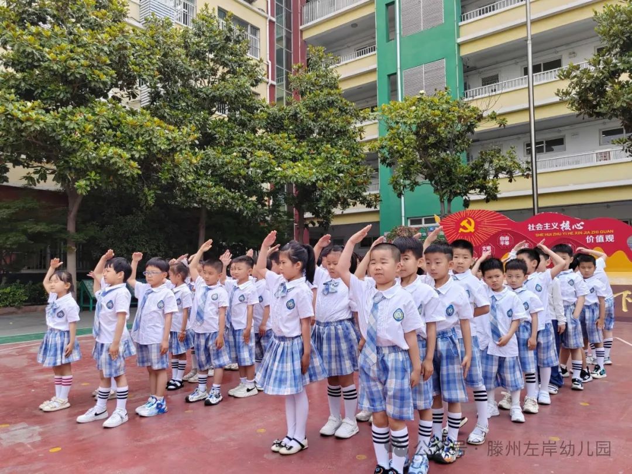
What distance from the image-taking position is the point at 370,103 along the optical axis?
20656 millimetres

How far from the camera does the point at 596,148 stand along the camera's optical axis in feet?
50.6

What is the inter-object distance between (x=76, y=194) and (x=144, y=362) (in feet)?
27.9

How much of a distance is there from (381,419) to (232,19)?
19.0 meters

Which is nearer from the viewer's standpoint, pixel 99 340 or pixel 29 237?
pixel 99 340

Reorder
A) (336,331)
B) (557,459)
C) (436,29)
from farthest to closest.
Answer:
(436,29)
(336,331)
(557,459)

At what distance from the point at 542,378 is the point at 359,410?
1.77 m

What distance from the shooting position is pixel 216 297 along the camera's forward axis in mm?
4672

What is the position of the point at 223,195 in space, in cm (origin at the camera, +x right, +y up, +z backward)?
(-232, 104, -1198)

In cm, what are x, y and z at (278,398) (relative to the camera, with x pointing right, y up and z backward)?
(-37, -161, -478)

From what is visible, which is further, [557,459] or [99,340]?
[99,340]

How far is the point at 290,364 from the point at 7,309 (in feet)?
34.4

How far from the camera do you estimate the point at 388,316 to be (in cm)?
285

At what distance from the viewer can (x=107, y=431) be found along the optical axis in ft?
12.8

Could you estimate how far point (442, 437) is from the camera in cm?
343

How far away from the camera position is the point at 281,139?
1289cm

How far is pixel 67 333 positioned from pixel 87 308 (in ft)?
30.2

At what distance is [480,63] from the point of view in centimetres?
1739

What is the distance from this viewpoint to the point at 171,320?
4.38 m

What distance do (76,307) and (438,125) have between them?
9.30 metres

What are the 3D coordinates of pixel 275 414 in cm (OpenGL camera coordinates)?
(-36, -159, -429)

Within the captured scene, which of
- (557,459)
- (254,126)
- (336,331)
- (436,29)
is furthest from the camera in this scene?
(436,29)

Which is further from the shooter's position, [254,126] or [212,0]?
[212,0]
